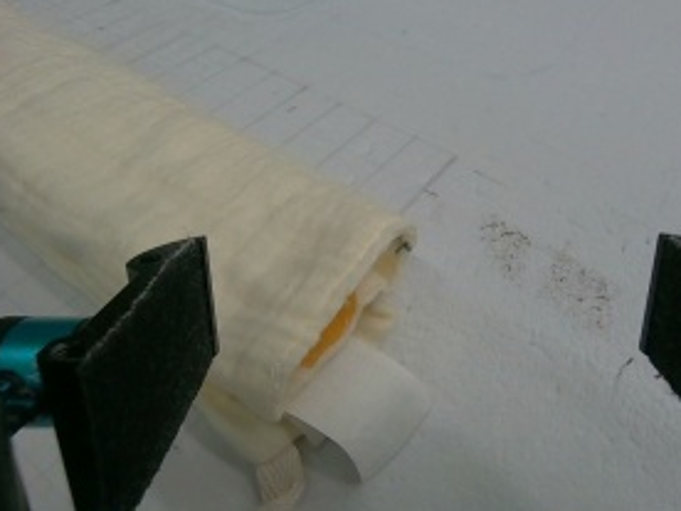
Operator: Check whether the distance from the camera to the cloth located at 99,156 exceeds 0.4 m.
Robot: no
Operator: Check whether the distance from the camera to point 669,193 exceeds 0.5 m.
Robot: no
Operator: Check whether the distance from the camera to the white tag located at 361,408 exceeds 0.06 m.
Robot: yes
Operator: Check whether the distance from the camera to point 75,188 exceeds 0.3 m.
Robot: no
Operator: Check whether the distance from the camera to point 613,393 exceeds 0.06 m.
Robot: yes
